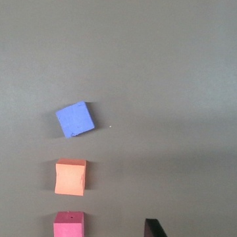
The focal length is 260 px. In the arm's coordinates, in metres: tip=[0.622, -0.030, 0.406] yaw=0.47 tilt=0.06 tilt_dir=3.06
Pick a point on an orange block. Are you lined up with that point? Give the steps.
Orange block: at (71, 177)
Spot straight below the gripper: (90, 153)
Error right in the picture ≈ -0.038 m
Error up in the picture ≈ -0.041 m
Picture right, in the arm's axes = (cos(yaw), sin(yaw)) = (cos(0.47), sin(0.47)) = (0.892, 0.453)
Picture up, in the arm's axes = (-sin(yaw), cos(yaw)) = (-0.453, 0.892)
Move = error right × picture right + error up × picture up = -0.038 × (0.892, 0.453) + (-0.041) × (-0.453, 0.892) = (-0.015, -0.054) m
Target = tip + move = (0.622, -0.030) + (-0.015, -0.054) = (0.607, -0.084) m
Distance to move = √((-0.015)² + (-0.054)²) = 0.056 m
Lined up (within 0.02 m)? 0.056 ≥ 0.02, so no
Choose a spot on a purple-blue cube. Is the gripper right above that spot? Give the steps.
Purple-blue cube: at (74, 118)
Spot straight below the gripper: (90, 153)
Error right in the picture ≈ -0.028 m
Error up in the picture ≈ 0.077 m
Picture right, in the arm's axes = (cos(yaw), sin(yaw)) = (cos(0.47), sin(0.47)) = (0.892, 0.453)
Picture up, in the arm's axes = (-sin(yaw), cos(yaw)) = (-0.453, 0.892)
Move = error right × picture right + error up × picture up = -0.028 × (0.892, 0.453) + 0.077 × (-0.453, 0.892) = (-0.060, 0.056) m
Target = tip + move = (0.622, -0.030) + (-0.060, 0.056) = (0.562, 0.026) m
Distance to move = √((-0.060)² + 0.056²) = 0.082 m
Lined up (within 0.02 m)? 0.082 ≥ 0.02, so no
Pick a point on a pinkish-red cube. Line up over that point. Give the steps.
Pinkish-red cube: at (68, 230)
Spot straight below the gripper: (90, 153)
Error right in the picture ≈ -0.047 m
Error up in the picture ≈ -0.155 m
Picture right, in the arm's axes = (cos(yaw), sin(yaw)) = (cos(0.47), sin(0.47)) = (0.892, 0.453)
Picture up, in the arm's axes = (-sin(yaw), cos(yaw)) = (-0.453, 0.892)
Move = error right × picture right + error up × picture up = -0.047 × (0.892, 0.453) + (-0.155) × (-0.453, 0.892) = (0.028, -0.160) m
Target = tip + move = (0.622, -0.030) + (0.028, -0.160) = (0.650, -0.190) m
Distance to move = √(0.028² + (-0.160)²) = 0.162 m
Lined up to begin with (within 0.02 m)? 0.162 ≥ 0.02, so no
